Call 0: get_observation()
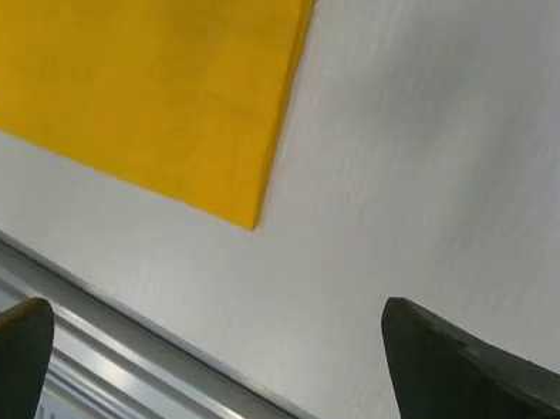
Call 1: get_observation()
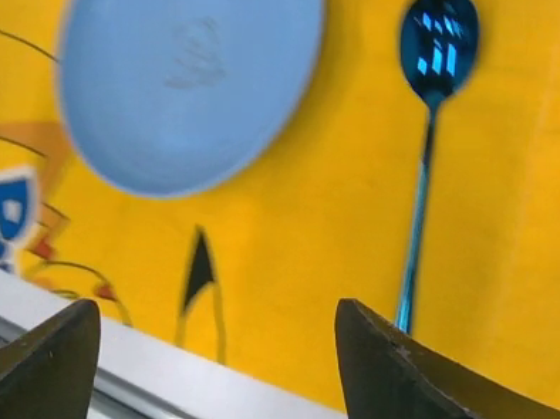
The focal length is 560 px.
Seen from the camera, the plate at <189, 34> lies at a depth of 36.3cm.
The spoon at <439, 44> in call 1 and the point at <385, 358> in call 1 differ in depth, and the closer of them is the point at <385, 358> in call 1.
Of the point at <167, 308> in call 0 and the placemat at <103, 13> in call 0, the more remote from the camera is the point at <167, 308> in call 0.
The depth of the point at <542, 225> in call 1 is 26.6cm.
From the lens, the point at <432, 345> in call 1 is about 28.2cm away.
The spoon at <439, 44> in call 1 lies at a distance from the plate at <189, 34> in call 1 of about 16.5cm.
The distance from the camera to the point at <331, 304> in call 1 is 30.7cm.
